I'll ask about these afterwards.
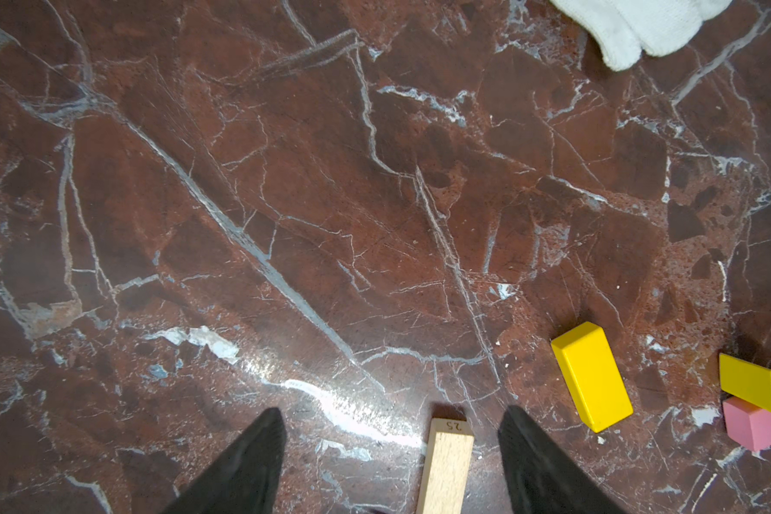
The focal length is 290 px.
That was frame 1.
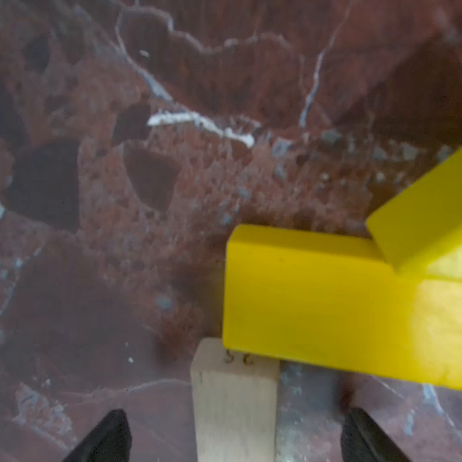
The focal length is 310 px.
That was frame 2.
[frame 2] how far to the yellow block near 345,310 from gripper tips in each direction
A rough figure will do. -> Right by 2 centimetres, up by 4 centimetres and back by 0 centimetres.
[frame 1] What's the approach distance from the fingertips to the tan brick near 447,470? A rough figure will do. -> 4 centimetres.
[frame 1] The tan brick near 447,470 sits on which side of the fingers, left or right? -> Right.
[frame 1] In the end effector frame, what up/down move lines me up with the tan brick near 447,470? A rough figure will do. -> Down by 10 centimetres.
